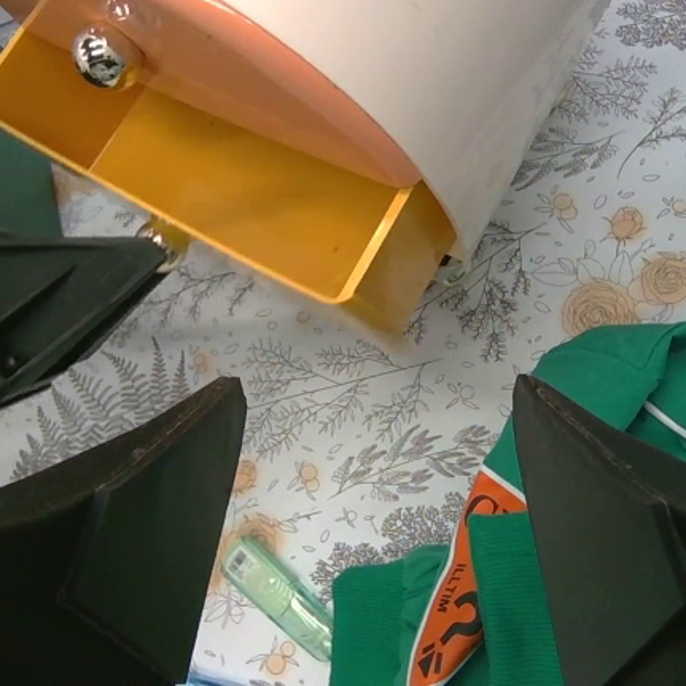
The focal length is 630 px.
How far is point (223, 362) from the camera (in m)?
0.411
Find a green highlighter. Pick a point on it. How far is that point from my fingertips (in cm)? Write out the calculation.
Where the fingertips would meet: pixel (376, 391), depth ≈ 14.9 cm
Green highlighter: pixel (257, 573), depth ≈ 35.3 cm
Ahead = object depth - fingertip depth = 35.3 - 14.9 = 20.4 cm
Right of the fingertips ≈ -7.0 cm
Down from the fingertips ≈ 13.0 cm
Straight-line distance = sqrt(ahead^2 + right^2 + down^2) = sqrt(20.4^2 + (-7.0)^2 + 13.0^2) = 25.2 cm
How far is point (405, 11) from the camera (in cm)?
17.8
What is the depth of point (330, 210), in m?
0.299
